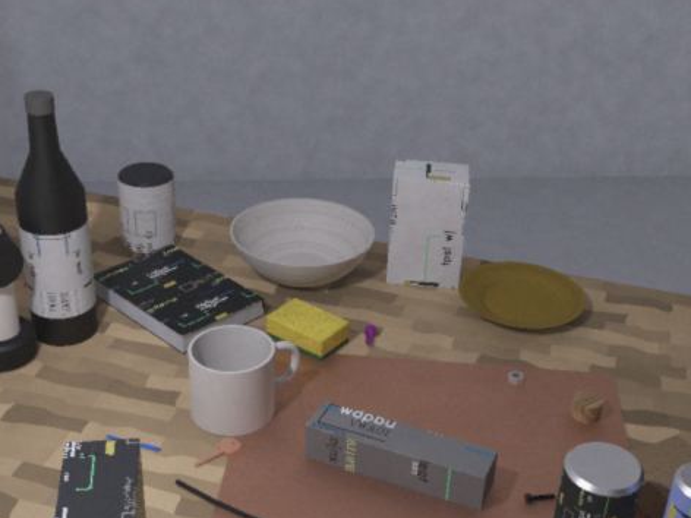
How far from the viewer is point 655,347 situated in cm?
132.0

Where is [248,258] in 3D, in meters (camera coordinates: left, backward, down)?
(0.125, -1.370, -0.001)

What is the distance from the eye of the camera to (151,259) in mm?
1409

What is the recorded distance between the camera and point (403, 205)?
1.371 metres

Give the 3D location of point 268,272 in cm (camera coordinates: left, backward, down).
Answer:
(9.9, -136.6, 1.8)

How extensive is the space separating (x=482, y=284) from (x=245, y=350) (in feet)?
1.264

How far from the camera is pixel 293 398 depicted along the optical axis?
1198 millimetres

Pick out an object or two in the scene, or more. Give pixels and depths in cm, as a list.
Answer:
- can [147,207]: 143.1 cm

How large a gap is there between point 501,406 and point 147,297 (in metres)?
0.461

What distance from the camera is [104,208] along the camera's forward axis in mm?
1587

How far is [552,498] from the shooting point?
1057 mm

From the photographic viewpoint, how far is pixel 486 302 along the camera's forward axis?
1.392 meters

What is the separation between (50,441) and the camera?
112.4 centimetres
